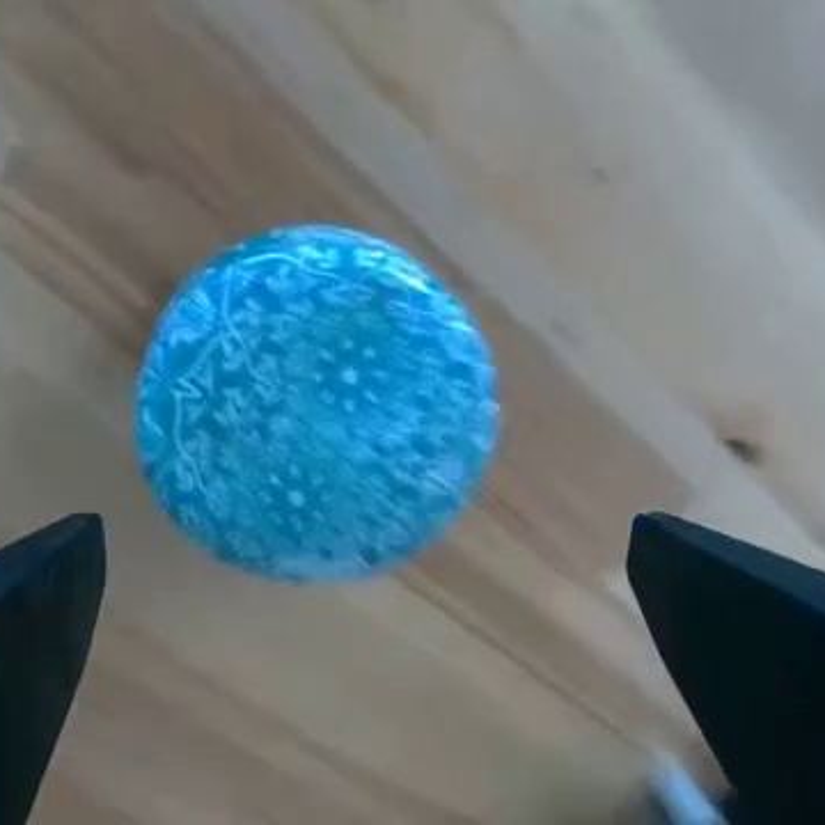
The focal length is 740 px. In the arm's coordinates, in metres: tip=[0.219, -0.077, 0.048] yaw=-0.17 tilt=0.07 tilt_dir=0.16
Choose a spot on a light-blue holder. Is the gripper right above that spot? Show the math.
Light-blue holder: pixel (319, 397)
Going straight down, the gripper lands at: (366, 482)
Error right in the image ≈ -0.009 m
Error up in the image ≈ 0.016 m
Image right, in the arm's axes = (cos(yaw), sin(yaw)) = (cos(-0.17), sin(-0.17)) = (0.986, -0.169)
Image up, in the arm's axes = (-sin(yaw), cos(yaw)) = (0.169, 0.986)
Move = error right × image right + error up × image up = -0.009 × (0.986, -0.169) + 0.016 × (0.169, 0.986) = (-0.006, 0.017) m
Goal = tip + move = (0.219, -0.077) + (-0.006, 0.017) = (0.213, -0.060) m
Length of the move = √((-0.006)² + 0.017²) = 0.018 m
Lined up (within 0.02 m)? 0.018 < 0.02, so yes
